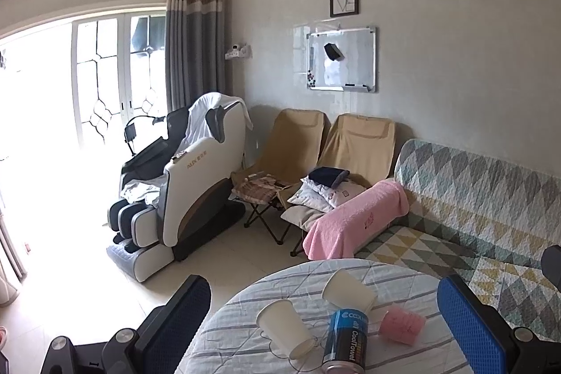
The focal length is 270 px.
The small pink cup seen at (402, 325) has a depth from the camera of 40 centimetres.
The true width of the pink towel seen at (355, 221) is 22 centimetres.
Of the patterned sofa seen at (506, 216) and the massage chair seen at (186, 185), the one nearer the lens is the patterned sofa.
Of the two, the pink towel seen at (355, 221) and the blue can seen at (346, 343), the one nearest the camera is the blue can.
